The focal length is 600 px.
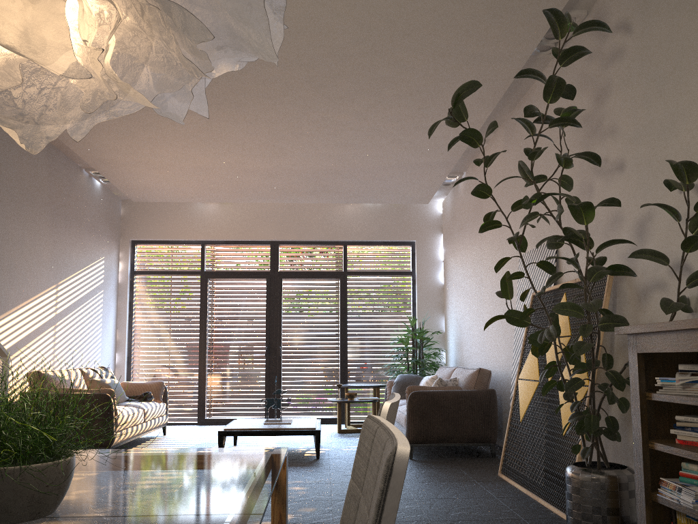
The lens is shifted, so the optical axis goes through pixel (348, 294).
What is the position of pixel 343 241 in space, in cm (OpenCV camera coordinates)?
(-9, -88, 978)

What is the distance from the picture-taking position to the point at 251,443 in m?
7.35

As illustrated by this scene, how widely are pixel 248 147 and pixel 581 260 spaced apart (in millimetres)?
3985

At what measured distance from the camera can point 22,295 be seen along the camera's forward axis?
6420mm

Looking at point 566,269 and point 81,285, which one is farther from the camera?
point 81,285

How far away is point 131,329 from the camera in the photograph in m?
9.49

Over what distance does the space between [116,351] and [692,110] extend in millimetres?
8399

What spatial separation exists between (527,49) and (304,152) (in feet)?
9.97

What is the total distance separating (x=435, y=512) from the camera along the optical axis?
4.01 m

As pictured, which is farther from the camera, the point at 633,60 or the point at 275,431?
the point at 275,431

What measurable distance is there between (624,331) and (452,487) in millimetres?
2290

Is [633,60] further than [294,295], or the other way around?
[294,295]

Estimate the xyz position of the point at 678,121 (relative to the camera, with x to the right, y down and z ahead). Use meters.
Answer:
(1.82, -0.95, 3.33)

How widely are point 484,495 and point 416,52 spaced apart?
345 cm

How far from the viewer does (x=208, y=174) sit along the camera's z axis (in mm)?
7894

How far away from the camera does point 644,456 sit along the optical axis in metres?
2.91

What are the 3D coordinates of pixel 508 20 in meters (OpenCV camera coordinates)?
(1.15, -1.97, 4.33)

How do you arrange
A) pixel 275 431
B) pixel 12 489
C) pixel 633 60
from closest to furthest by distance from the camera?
pixel 12 489
pixel 633 60
pixel 275 431

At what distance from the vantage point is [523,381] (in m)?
5.16

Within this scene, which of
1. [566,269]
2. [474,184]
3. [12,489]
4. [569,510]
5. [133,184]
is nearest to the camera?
[12,489]

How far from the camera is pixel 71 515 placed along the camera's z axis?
1.17 metres

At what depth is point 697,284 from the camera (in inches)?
116

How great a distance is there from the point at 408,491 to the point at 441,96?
3494 mm
